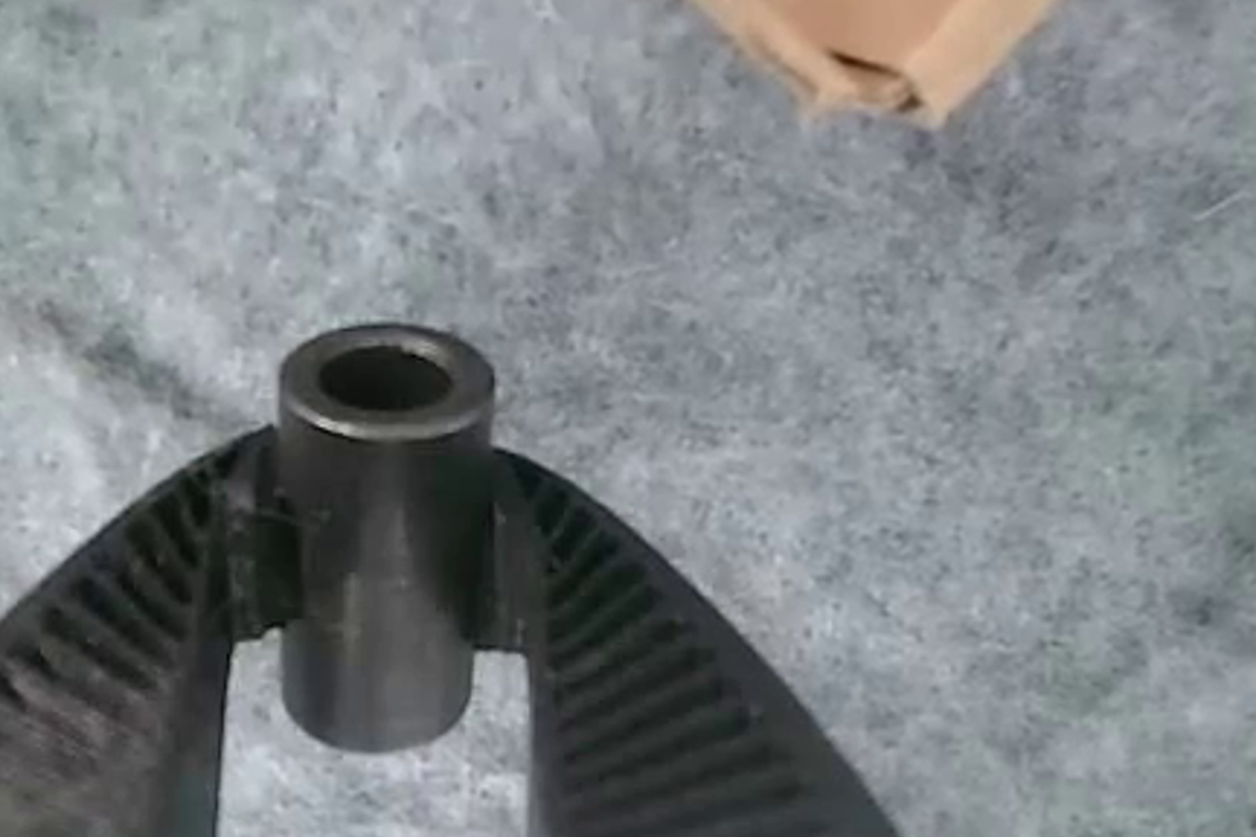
[request] How long does the short dark metal sleeve located at 388,387 measure from end to end?
[reply] approximately 39 mm
[request] How far does the short dark metal sleeve located at 388,387 lie from the point of view of this shot?
[reply] approximately 123 mm
[request] Quick check: width of the short dark metal sleeve located at 388,387?
[reply] approximately 16 mm
